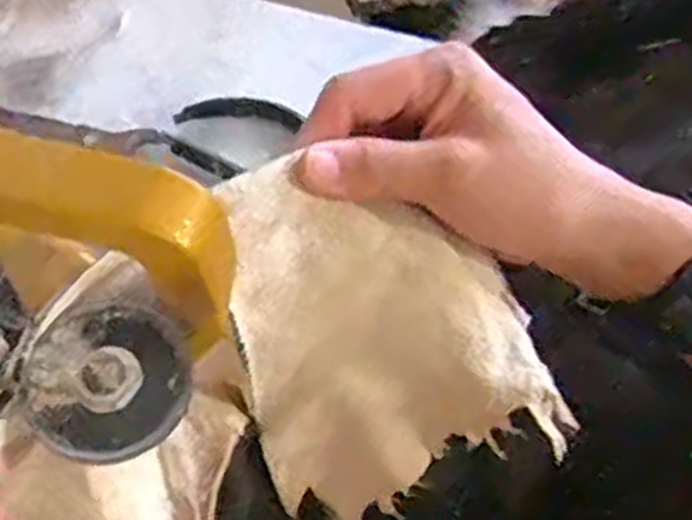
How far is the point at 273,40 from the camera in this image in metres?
0.563

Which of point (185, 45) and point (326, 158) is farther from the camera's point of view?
point (185, 45)

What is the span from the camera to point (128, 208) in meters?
0.268

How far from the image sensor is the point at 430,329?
35.8 cm

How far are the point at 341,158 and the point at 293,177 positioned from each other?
19mm

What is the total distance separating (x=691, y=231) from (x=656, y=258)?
0.057 ft

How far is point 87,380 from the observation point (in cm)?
28.4

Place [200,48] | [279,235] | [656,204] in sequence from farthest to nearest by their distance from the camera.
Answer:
[200,48]
[656,204]
[279,235]

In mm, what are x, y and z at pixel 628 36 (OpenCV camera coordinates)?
(203, -160, 691)

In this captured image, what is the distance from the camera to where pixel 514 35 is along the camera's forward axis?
0.734 metres

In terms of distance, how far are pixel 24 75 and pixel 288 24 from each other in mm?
155

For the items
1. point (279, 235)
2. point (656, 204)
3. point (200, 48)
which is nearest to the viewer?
point (279, 235)

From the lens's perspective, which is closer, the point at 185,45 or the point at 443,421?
the point at 443,421

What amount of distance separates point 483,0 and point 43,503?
79.5 cm

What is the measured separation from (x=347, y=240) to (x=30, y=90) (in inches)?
10.65

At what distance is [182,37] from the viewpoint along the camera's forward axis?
0.572m

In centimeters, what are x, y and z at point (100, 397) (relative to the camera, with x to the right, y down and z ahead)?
(-7.4, 4.2, 28.4)

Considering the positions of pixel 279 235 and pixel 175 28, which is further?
pixel 175 28

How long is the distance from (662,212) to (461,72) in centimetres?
10.2

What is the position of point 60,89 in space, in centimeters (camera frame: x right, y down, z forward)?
(-16.2, -9.7, 54.4)

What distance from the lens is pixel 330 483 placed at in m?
0.363

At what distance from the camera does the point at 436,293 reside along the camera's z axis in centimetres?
35.7

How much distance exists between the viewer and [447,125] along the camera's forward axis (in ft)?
1.178
